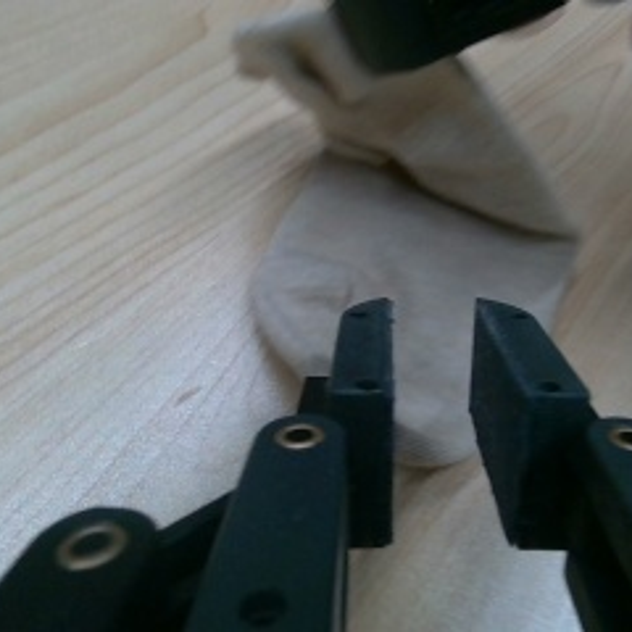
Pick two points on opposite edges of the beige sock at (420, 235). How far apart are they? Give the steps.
True size ≈ 8.7 cm
Edge pixels: (271, 245), (573, 226)
Apparent size = √((573 - 271)² + (245 - 226)²) = 303 px
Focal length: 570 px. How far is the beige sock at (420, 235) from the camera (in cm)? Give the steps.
Distance = focal length × true size / apparent size = 570 × 8.7 / 303 = 16.4 cm
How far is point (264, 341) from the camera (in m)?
0.14
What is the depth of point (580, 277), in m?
0.16
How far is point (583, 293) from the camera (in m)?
0.16
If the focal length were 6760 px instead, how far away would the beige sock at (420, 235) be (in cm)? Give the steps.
Distance = focal length × true size / apparent size = 6760 × 8.7 / 303 = 194.1 cm
